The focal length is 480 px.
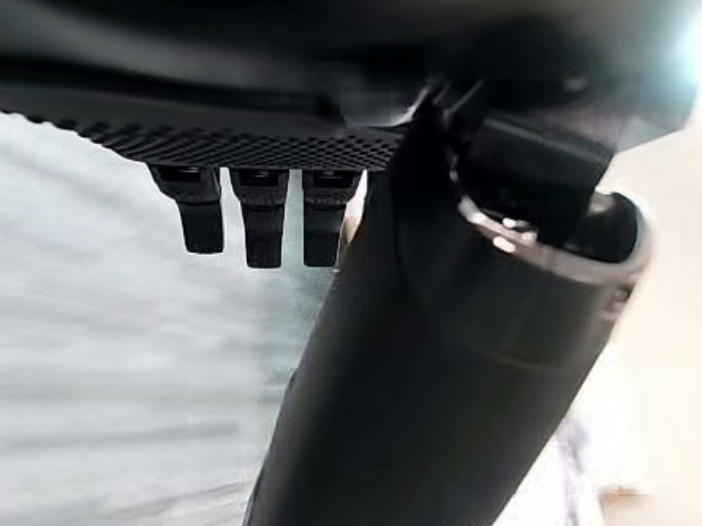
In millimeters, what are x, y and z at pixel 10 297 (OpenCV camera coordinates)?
(-518, 53, 690)

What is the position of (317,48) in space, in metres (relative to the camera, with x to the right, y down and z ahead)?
(-0.004, -0.025, 0.055)

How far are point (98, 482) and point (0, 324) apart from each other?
313 millimetres

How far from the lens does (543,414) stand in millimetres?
66

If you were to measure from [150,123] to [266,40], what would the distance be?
0.087ft

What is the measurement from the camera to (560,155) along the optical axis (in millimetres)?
62

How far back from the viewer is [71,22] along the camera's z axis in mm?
49

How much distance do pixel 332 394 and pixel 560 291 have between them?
0.112 feet

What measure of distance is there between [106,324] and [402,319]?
895 millimetres

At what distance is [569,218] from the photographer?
6.6 centimetres

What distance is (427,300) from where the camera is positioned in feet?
0.201

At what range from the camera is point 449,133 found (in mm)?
63

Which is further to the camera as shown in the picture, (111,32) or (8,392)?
(8,392)

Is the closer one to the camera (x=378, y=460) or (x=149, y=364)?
(x=378, y=460)

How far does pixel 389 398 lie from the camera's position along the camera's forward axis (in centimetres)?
6.7

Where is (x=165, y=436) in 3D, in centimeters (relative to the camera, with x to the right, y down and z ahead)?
(-36.6, 34.2, 91.9)

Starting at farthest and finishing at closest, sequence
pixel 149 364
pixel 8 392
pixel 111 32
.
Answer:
1. pixel 149 364
2. pixel 8 392
3. pixel 111 32

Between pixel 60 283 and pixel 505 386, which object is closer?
pixel 505 386

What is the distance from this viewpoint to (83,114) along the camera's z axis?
0.064 m

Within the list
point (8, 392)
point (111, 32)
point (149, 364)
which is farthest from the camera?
point (149, 364)

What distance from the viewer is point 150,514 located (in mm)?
864

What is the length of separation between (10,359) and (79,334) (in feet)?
0.380

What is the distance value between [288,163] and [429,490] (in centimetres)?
6.1
